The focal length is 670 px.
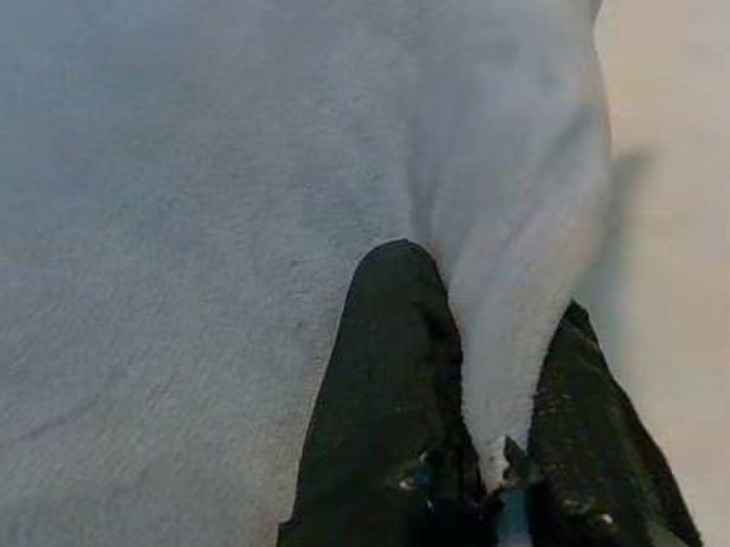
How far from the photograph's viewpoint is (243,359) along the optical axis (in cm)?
9.3

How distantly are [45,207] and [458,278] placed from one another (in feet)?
0.214

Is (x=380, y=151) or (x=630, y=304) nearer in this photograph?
(x=380, y=151)

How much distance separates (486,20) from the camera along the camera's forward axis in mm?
111

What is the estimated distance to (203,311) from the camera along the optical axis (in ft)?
0.320

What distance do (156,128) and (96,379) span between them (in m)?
0.044

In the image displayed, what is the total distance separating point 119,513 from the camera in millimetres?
81

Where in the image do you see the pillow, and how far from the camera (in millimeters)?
(208,169), 110 millimeters

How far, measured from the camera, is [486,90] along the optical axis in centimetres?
10.2

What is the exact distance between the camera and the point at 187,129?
0.369ft

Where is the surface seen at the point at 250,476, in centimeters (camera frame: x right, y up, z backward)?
(-1.3, -2.4, -8.2)

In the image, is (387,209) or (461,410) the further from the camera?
(387,209)

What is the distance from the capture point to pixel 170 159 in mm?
110

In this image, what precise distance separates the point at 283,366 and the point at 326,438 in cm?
2.8

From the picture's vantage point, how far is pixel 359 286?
3.23 inches

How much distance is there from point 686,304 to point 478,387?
0.862 ft

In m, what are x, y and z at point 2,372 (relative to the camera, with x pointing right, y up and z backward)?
(-0.045, -0.012, -0.089)

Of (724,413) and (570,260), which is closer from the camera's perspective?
(570,260)
